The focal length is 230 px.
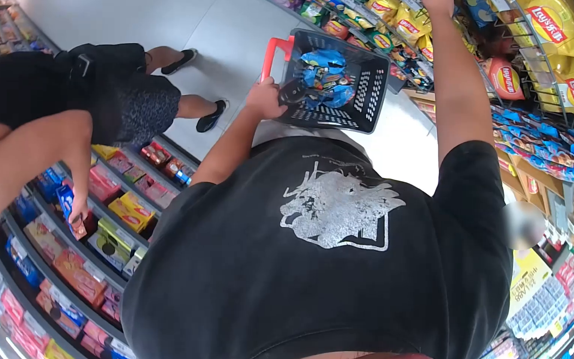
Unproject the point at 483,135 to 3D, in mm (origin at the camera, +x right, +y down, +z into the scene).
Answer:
(279, -57, 231)

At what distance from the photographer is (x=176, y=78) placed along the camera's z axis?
1.383m

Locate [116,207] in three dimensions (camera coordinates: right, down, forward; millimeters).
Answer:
(-835, 147, 896)

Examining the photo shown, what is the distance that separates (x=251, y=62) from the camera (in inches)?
49.58

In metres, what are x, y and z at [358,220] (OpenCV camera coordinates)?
(0.081, 0.047, 0.250)

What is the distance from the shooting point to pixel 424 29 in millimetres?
487

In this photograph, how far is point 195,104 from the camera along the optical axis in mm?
1143

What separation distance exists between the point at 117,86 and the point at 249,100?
0.436 m

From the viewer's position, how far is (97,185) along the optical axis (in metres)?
0.848

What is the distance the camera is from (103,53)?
1.591 ft

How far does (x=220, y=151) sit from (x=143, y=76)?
0.534m

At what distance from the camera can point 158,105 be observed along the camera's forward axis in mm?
755

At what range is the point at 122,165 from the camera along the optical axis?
3.759 ft

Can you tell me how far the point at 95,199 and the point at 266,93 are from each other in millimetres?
910

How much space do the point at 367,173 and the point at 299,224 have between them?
240 millimetres

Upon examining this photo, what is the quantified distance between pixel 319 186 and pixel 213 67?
1351 millimetres

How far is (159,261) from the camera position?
0.675 feet

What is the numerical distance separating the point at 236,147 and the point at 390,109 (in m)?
1.580
